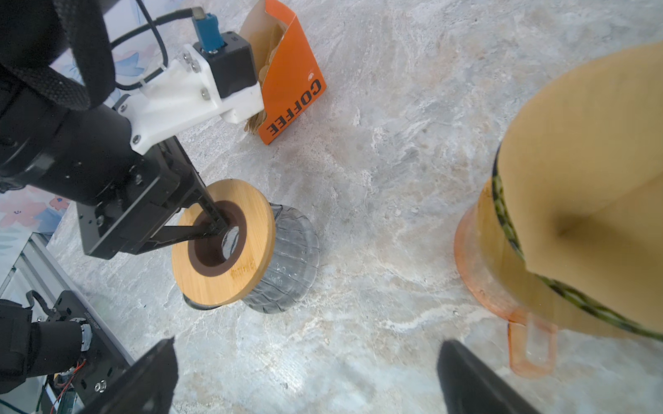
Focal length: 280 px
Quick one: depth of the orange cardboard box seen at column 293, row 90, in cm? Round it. 33 cm.
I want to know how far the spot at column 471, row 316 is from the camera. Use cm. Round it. 25 cm.
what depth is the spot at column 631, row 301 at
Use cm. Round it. 10 cm.
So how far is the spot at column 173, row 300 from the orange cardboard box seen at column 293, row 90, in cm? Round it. 30 cm.
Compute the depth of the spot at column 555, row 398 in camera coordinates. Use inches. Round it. 9 in.
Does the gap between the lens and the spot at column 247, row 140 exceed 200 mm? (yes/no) Yes.
